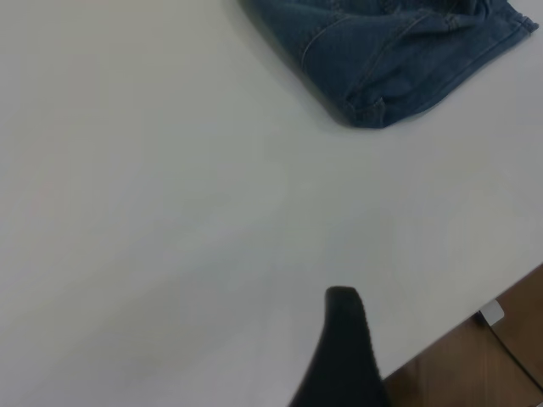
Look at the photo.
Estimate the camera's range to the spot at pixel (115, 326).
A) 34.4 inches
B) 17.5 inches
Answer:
B)
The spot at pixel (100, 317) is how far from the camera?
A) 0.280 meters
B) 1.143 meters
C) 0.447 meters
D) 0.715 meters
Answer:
C)
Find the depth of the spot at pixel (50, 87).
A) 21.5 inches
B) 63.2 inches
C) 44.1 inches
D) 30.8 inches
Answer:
A)
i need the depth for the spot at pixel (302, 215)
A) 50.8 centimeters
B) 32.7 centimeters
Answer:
A)
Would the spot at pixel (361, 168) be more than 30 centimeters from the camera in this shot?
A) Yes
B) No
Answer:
A)
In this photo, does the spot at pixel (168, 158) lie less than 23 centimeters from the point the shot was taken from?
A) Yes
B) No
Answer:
B)
